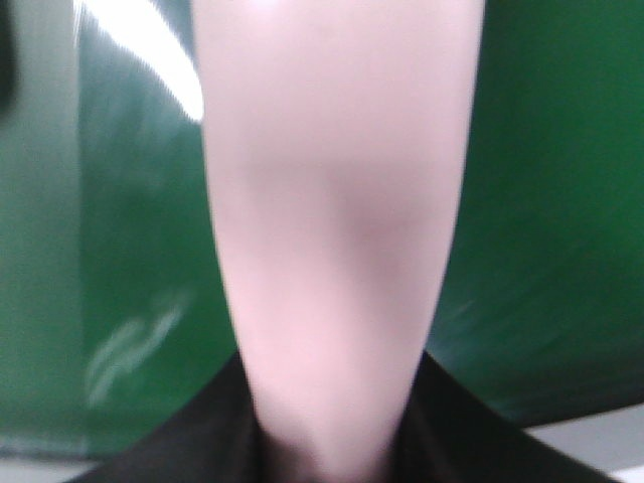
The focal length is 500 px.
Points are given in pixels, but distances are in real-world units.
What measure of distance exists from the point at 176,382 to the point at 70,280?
6.7cm

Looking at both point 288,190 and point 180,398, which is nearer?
point 288,190

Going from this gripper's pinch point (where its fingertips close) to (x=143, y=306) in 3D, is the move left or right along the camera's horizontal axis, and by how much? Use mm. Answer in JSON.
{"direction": "left", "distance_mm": 81}

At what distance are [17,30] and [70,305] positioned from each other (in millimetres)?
116

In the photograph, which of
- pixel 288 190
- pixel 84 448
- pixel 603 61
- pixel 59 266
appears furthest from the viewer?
pixel 84 448

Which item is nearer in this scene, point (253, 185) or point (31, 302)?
point (253, 185)

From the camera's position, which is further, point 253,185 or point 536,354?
point 536,354

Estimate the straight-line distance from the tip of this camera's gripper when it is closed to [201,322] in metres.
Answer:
0.122

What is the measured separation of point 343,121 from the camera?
0.224 ft

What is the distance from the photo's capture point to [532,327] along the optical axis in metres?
0.229

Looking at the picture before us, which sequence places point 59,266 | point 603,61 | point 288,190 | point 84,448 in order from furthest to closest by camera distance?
point 84,448 → point 59,266 → point 603,61 → point 288,190

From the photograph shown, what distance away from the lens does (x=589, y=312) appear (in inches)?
8.93

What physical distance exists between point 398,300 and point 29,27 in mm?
194

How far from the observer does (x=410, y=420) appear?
0.073m

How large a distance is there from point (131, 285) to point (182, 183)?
2.08 inches

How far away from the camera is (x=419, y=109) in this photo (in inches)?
2.76

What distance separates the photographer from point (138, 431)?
0.241m

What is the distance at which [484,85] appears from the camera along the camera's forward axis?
0.201 meters

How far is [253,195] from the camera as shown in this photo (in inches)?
2.89

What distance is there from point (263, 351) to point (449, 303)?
161mm

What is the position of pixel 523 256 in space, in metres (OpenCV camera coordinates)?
(0.088, 0.013, 0.220)

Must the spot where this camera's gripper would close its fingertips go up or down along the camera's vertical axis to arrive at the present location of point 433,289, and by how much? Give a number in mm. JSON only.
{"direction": "up", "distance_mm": 19}

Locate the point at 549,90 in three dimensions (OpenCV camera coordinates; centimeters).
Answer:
(9.1, -5.5, 20.1)

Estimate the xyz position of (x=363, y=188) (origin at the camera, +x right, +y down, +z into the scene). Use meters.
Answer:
(0.006, -0.005, 0.071)

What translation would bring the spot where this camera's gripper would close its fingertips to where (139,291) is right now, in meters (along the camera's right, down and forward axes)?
(-0.082, -0.001, 0.103)

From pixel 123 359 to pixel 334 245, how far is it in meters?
0.194

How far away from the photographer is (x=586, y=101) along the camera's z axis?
202 millimetres
